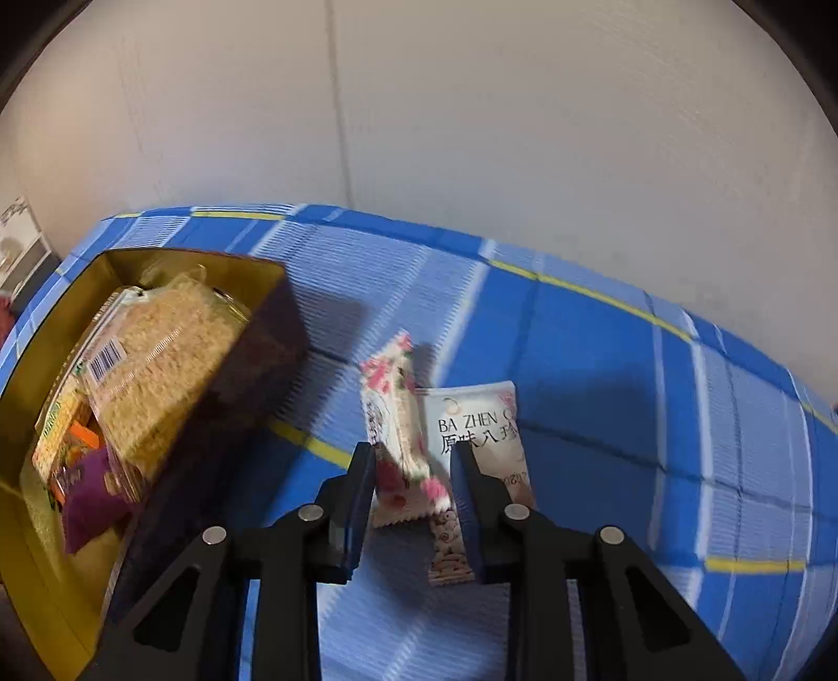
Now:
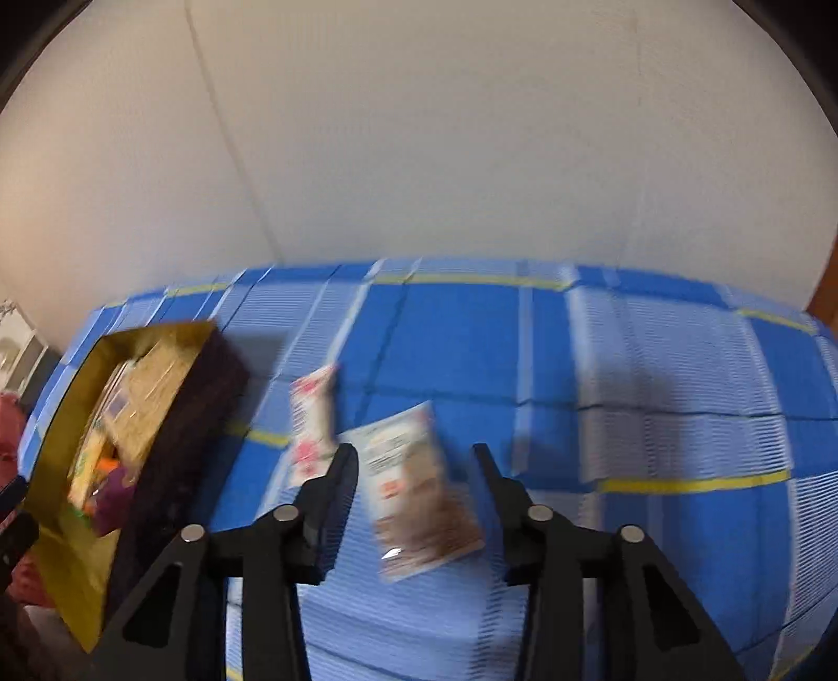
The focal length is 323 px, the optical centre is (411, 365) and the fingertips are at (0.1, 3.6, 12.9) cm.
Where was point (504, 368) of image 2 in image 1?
[640, 420]
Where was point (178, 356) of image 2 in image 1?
[207, 302]
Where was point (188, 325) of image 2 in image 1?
[221, 258]
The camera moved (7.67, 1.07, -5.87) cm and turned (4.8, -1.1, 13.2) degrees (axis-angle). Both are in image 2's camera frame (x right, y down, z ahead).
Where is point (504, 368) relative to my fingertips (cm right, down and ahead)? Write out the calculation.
In image 1: (640, 420)
Lens distortion: too large to triangulate
Estimated depth ≈ 19.5 cm
Right of the camera ≈ 5.8 cm
Down from the camera ≈ 0.2 cm
Offset = (right, down, depth) - fingertips = (5.8, 0.2, 19.5) - (0.1, 3.6, 12.9) = (5.7, -3.4, 6.6) cm
Would the fingertips close on that exact spot? no
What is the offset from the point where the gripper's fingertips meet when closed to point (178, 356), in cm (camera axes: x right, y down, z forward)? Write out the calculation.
In image 1: (207, 302)
Lens distortion: too large to triangulate
Estimated depth ≈ 21.1 cm
Right of the camera ≈ -18.9 cm
Down from the camera ≈ -0.7 cm
Offset = (right, down, depth) - fingertips = (-18.9, -0.7, 21.1) - (0.1, 3.6, 12.9) = (-19.0, -4.3, 8.2) cm
Would the fingertips close on that exact spot? no
